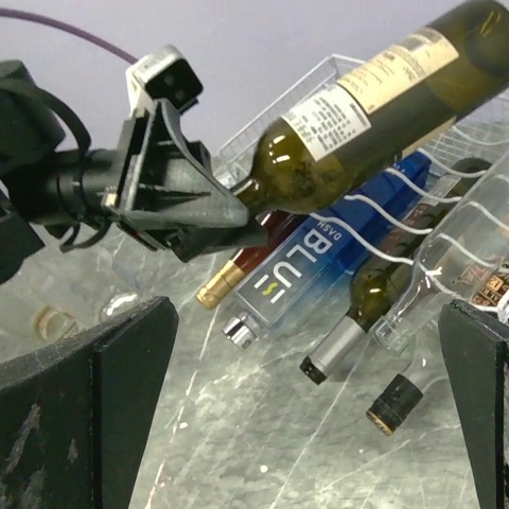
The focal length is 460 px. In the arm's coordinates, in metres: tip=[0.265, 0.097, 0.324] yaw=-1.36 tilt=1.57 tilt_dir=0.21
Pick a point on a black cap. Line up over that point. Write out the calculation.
Black cap: at (399, 400)
Spot straight below the gripper: (429, 508)
Error right in the picture ≈ -0.008 m
Error up in the picture ≈ 0.071 m
Picture right, in the arm's axes = (cos(yaw), sin(yaw)) = (cos(-1.36), sin(-1.36)) = (0.209, -0.978)
Picture up, in the arm's axes = (-sin(yaw), cos(yaw)) = (0.978, 0.209)
Move = error right × picture right + error up × picture up = -0.008 × (0.209, -0.978) + 0.071 × (0.978, 0.209) = (0.068, 0.023) m
New position = tip + move = (0.265, 0.097) + (0.068, 0.023) = (0.333, 0.120) m
Length of the move = √(0.068² + 0.023²) = 0.072 m
Lined up before the move (within 0.02 m)? 0.072 ≥ 0.02, so no
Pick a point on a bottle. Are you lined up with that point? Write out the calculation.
Bottle: at (364, 122)
Spot straight below the gripper: (429, 508)
Error right in the picture ≈ 0.014 m (as if seen from straight overhead; perspective puts the point's pixel left of the landing spot)
Error up in the picture ≈ 0.184 m
Picture right, in the arm's axes = (cos(yaw), sin(yaw)) = (cos(-1.36), sin(-1.36)) = (0.209, -0.978)
Picture up, in the arm's axes = (-sin(yaw), cos(yaw)) = (0.978, 0.209)
Move = error right × picture right + error up × picture up = 0.014 × (0.209, -0.978) + 0.184 × (0.978, 0.209) = (0.183, 0.025) m
New position = tip + move = (0.265, 0.097) + (0.183, 0.025) = (0.448, 0.122) m
Length of the move = √(0.183² + 0.025²) = 0.185 m
Lined up (within 0.02 m)? 0.185 ≥ 0.02, so no
